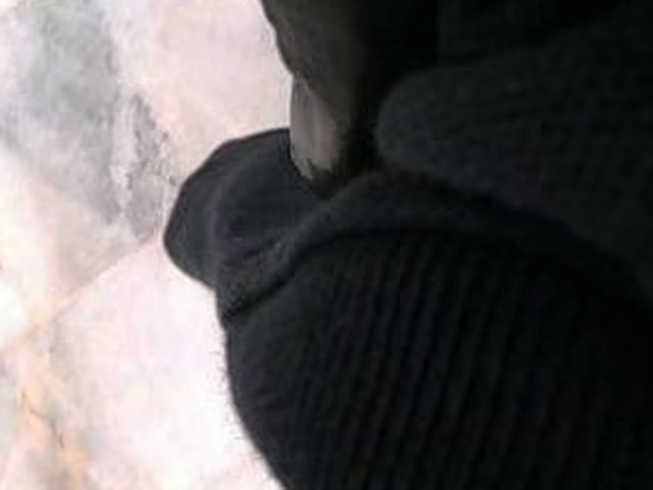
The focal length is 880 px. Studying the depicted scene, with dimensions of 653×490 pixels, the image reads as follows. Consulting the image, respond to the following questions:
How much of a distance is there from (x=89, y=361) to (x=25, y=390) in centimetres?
6.9

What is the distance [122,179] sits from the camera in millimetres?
822

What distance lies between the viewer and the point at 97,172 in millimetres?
824

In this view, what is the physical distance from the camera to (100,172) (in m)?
0.823

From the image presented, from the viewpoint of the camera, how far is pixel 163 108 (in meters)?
0.812

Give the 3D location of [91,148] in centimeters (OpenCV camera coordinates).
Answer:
(-21.2, -8.8, 82.2)

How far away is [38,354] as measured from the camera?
0.849m

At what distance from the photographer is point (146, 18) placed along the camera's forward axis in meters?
0.804

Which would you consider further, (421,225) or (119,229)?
(119,229)

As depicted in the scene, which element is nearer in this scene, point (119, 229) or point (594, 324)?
point (594, 324)

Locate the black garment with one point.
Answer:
[645,291]

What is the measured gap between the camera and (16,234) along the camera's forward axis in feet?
2.748

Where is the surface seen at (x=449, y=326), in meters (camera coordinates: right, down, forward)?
(0.008, 0.006, 0.060)

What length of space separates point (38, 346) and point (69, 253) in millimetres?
94

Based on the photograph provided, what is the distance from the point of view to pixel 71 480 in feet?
2.823

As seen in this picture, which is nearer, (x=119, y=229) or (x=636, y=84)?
(x=636, y=84)

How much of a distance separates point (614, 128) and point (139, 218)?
78.0cm
